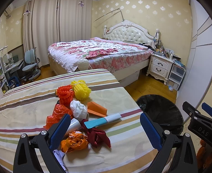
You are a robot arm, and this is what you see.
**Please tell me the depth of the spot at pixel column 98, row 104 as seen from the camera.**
Around 0.7 feet.

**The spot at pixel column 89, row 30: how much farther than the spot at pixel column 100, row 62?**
Around 6.6 feet.

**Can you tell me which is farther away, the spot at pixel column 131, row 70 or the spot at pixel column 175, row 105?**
The spot at pixel column 131, row 70.

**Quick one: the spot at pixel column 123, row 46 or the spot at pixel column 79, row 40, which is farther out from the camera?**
The spot at pixel column 79, row 40.

